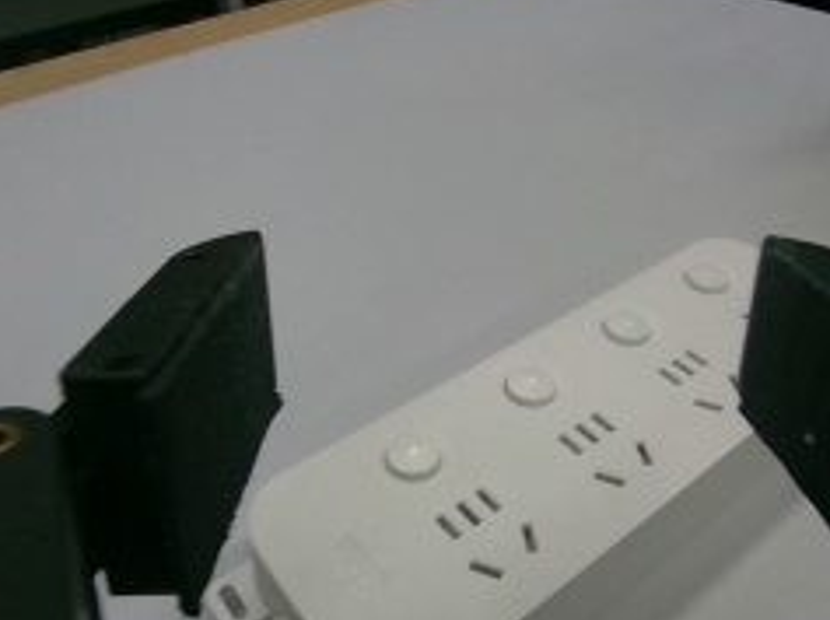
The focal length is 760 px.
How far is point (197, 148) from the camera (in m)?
0.39
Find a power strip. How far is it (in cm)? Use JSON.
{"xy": [457, 534], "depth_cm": 18.4}
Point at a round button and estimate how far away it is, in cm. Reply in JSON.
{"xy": [530, 383], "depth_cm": 22.1}
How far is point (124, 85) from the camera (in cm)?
45.5
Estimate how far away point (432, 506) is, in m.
0.19
